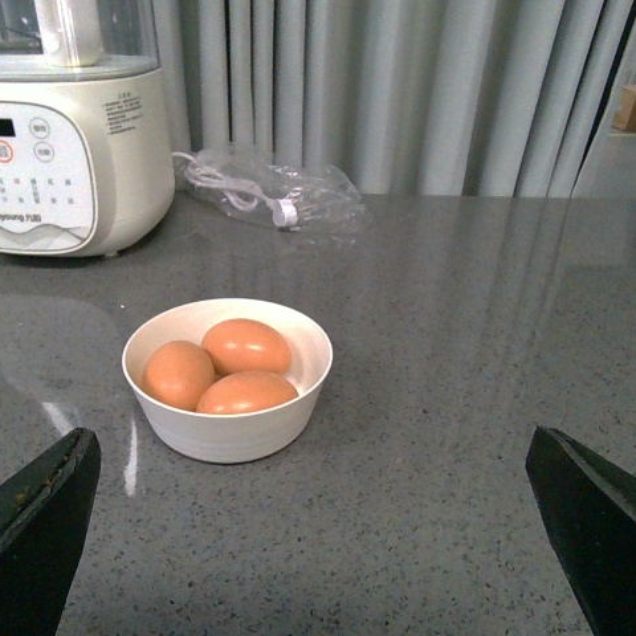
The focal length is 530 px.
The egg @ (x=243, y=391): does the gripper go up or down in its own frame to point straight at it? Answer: Down.
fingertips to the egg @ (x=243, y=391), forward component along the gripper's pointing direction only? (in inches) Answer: 5.7 inches.
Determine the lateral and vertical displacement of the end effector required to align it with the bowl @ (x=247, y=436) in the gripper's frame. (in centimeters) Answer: Left by 1.5 centimeters / down by 11.4 centimeters.
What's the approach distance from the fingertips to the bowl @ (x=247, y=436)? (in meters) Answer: 0.128 meters.
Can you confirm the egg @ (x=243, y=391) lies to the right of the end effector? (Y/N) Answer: N.
